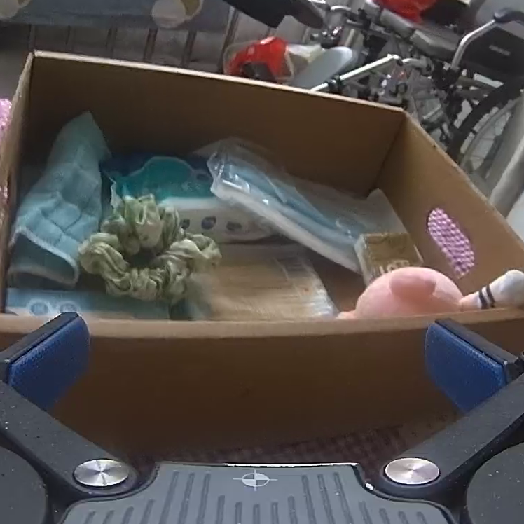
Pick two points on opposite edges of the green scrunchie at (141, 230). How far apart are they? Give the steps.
True size ≈ 6.7 cm
Edge pixels: (104, 221), (187, 288)
Size in pixels = √((187 − 104)² + (288 − 221)²) = 107 px
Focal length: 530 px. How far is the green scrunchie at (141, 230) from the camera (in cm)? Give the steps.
Distance = focal length × true size / size in pixels = 530 × 6.7 / 107 = 33.2 cm
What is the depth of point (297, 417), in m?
0.27
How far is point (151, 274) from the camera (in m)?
0.32
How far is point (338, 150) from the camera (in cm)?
50.1
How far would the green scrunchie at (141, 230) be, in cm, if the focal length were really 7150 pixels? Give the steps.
Distance = focal length × true size / size in pixels = 7150 × 6.7 / 107 = 447.7 cm
